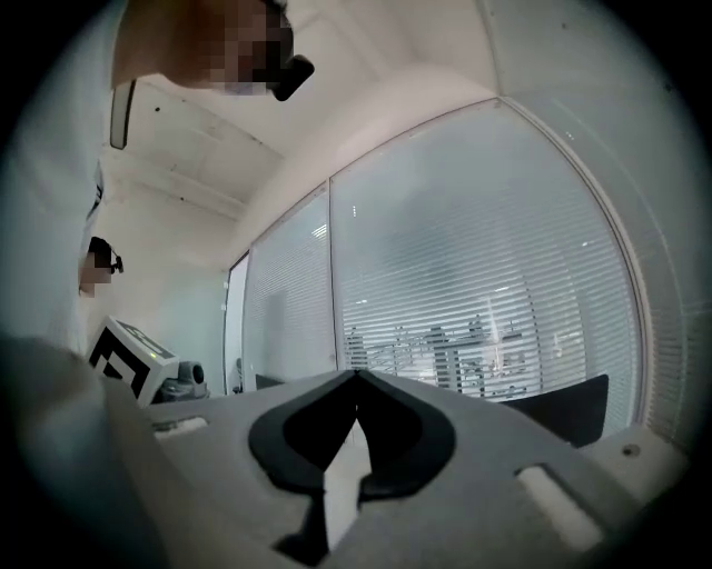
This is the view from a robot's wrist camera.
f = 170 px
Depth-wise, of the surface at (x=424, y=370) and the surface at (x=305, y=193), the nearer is the surface at (x=424, y=370).
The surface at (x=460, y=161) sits fifty-seven centimetres from the camera.
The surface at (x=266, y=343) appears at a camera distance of one hundred eight centimetres.
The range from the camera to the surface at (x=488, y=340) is forty-two centimetres.
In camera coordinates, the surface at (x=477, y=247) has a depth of forty-nine centimetres.
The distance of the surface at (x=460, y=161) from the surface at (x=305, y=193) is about one hundred four centimetres.
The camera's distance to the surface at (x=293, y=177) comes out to one hundred thirty-nine centimetres.
